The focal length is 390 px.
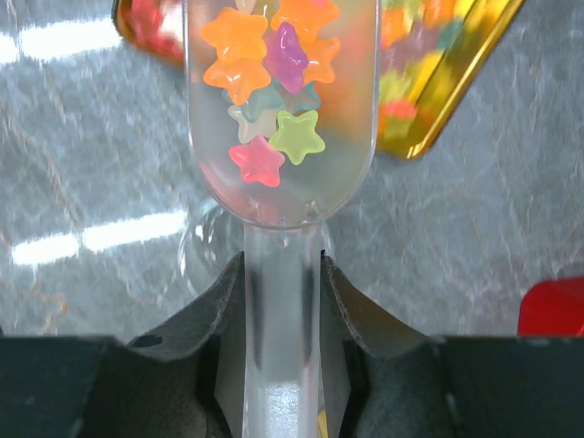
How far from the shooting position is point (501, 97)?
267 mm

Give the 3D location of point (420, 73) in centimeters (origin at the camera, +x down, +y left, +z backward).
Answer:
(-8.3, -7.3, -22.1)

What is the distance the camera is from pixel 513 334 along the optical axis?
31.8cm

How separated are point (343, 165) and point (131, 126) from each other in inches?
6.23

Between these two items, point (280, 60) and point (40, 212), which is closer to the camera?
point (280, 60)

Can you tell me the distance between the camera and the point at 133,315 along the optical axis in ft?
0.865

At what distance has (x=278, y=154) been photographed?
128mm

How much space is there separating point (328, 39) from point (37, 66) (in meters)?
0.189

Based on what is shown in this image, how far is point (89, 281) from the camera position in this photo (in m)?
0.253

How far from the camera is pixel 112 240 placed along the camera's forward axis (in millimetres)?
249

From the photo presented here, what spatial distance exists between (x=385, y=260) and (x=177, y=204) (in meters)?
0.150

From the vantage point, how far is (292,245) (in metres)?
0.132

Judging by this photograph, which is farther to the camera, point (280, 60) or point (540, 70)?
point (540, 70)

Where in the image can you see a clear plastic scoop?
(282, 201)

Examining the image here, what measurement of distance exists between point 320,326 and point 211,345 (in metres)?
0.061

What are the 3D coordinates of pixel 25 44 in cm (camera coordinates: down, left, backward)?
(-9.8, 14.9, -21.5)

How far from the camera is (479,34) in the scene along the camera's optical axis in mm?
208

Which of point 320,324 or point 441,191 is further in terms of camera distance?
point 441,191
